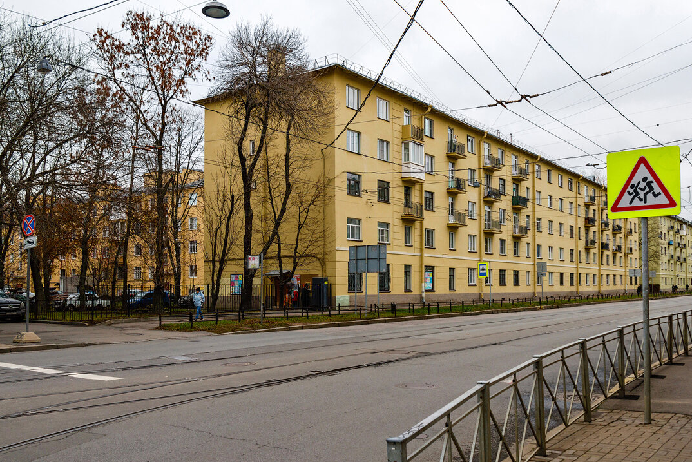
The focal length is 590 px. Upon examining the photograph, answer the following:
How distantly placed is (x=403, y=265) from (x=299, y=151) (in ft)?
35.3

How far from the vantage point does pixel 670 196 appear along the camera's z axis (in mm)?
6287

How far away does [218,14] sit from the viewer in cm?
1516

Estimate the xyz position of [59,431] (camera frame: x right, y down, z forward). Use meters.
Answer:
(-3.19, 2.23, 6.57)

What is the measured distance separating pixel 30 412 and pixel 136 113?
25730 mm

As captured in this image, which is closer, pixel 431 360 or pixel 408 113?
pixel 431 360

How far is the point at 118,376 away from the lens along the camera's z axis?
10389 mm

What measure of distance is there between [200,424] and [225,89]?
26.2 meters

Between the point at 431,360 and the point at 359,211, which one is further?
the point at 359,211

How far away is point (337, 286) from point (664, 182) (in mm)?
30606

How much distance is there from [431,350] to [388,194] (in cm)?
2741

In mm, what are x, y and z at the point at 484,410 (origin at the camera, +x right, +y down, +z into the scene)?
(1008, 1305, 4226)

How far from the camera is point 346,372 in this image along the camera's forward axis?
10630 millimetres

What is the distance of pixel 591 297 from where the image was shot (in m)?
65.4

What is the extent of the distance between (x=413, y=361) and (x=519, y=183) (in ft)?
160

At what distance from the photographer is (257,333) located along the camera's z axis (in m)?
20.8

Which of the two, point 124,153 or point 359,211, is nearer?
point 124,153

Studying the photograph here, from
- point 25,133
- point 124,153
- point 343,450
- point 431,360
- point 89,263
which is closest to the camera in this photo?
point 343,450

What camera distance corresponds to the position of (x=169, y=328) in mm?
21831

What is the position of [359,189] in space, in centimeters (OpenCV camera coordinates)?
(92, -276, 3874)

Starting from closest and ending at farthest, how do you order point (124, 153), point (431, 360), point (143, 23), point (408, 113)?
1. point (431, 360)
2. point (124, 153)
3. point (143, 23)
4. point (408, 113)

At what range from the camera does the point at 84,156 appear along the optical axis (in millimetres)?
20884

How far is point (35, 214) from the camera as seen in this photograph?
20.9 m
